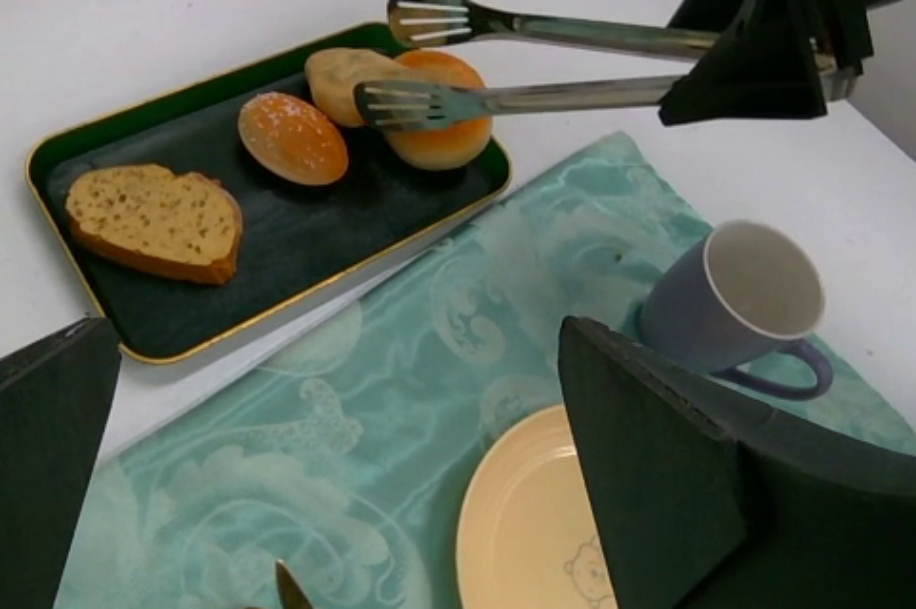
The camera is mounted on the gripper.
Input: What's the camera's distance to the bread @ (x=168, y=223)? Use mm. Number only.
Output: 473
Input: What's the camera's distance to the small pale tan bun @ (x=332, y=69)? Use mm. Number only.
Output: 529
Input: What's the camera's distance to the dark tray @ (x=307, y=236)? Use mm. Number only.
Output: 515
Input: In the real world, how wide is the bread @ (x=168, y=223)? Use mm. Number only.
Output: 69
